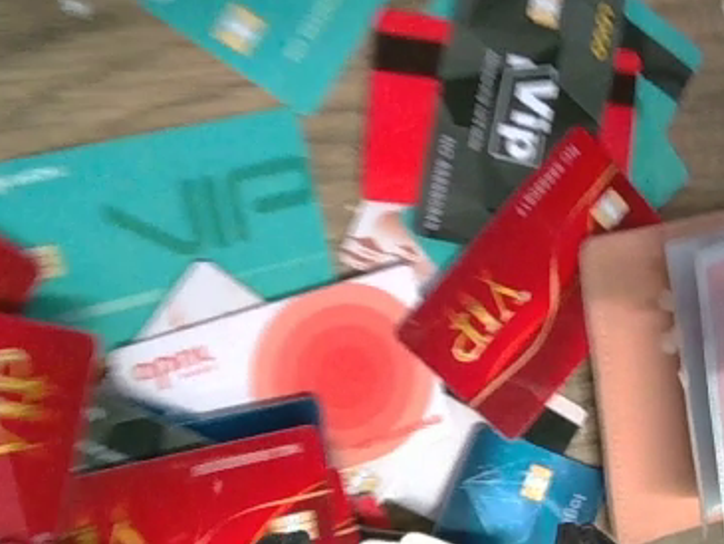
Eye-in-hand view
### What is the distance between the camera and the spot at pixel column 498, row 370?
235 millimeters

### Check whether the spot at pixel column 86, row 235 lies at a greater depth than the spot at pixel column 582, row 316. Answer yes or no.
No

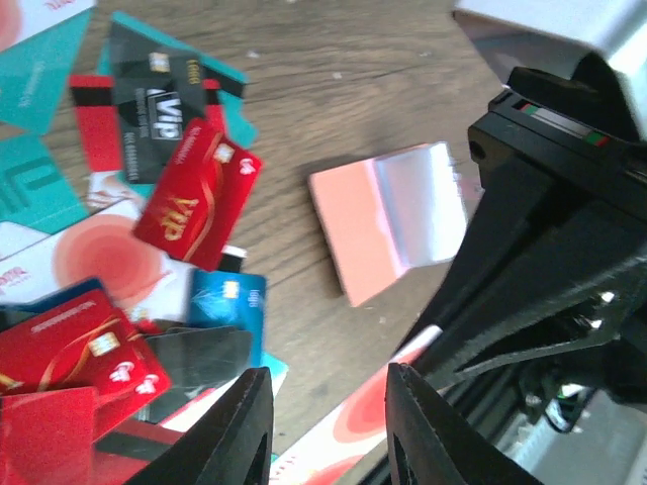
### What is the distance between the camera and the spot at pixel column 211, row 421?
66 millimeters

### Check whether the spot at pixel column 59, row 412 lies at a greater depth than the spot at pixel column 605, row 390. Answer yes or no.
No

